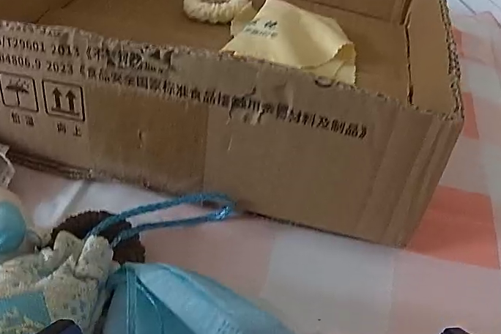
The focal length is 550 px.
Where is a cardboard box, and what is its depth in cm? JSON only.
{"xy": [207, 132], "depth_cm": 22.3}
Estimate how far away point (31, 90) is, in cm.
22.5
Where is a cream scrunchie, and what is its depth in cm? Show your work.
Pixel: (212, 4)
Opposite edges: (182, 5), (252, 5)
Apparent size = 252 − 182 = 70 px
Real size ≈ 4.8 cm
Distance from the camera = focal length × real size / apparent size = 550 × 4.8 / 70 = 37.7 cm
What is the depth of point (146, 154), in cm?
23.8
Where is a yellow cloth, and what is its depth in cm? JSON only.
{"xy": [291, 41], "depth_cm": 32.2}
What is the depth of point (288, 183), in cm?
23.2
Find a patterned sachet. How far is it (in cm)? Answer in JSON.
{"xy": [39, 286], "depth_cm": 16.7}
